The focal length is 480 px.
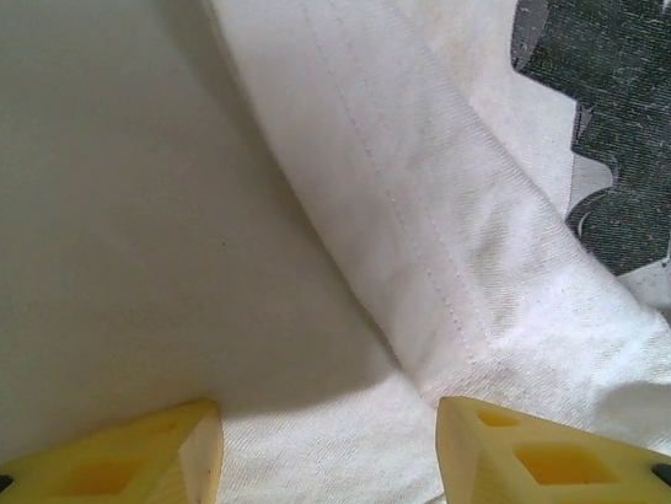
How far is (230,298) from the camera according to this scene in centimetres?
9.4

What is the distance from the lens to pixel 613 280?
0.11 meters

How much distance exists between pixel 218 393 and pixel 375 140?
6.0 cm

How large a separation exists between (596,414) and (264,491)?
0.270 feet

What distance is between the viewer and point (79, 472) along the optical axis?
6.9 cm

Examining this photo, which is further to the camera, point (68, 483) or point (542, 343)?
point (542, 343)

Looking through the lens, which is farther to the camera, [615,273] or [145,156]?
[615,273]

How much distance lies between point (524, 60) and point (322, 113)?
5.1cm

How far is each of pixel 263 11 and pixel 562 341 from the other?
0.10 m

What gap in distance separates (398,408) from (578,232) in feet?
0.21

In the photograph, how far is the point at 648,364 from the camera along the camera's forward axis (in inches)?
4.83

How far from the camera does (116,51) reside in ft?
0.25

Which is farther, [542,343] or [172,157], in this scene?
[542,343]

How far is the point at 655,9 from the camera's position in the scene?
0.12 m

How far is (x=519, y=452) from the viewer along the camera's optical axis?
0.07 m

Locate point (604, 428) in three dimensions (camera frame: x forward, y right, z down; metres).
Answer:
(0.119, 0.066, 0.043)

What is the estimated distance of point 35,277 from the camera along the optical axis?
0.08 m

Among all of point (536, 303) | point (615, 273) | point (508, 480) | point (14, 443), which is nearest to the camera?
point (508, 480)

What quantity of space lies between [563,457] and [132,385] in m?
0.07

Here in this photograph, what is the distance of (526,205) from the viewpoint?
4.05 inches

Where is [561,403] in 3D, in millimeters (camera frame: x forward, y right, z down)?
(117, 54, 36)

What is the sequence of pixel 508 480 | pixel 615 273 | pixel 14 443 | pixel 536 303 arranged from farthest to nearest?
pixel 615 273, pixel 536 303, pixel 14 443, pixel 508 480

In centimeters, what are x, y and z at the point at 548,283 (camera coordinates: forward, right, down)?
(10.5, 4.6, 0.7)
